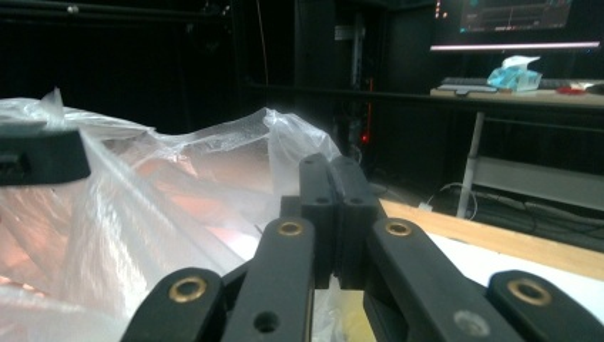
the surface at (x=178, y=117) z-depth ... 1.43 metres
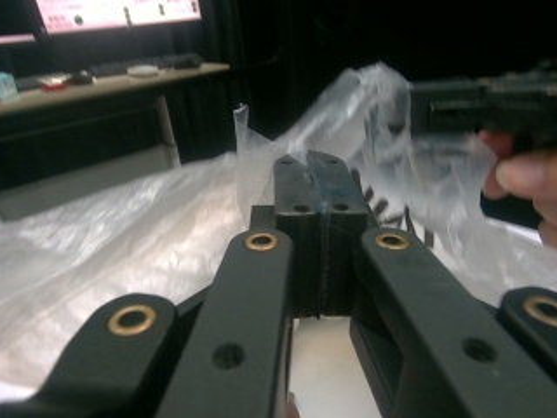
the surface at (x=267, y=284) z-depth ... 0.07 metres
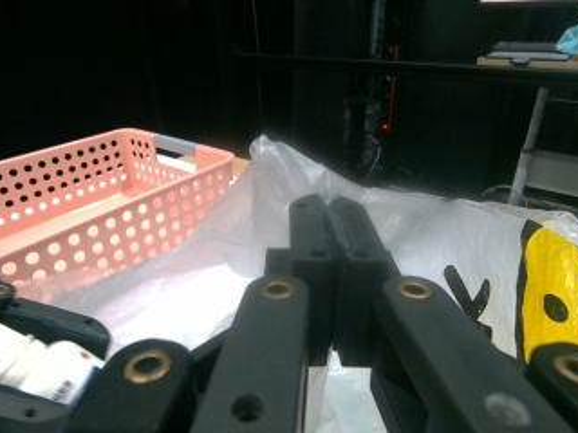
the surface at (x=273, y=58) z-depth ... 1.28 metres
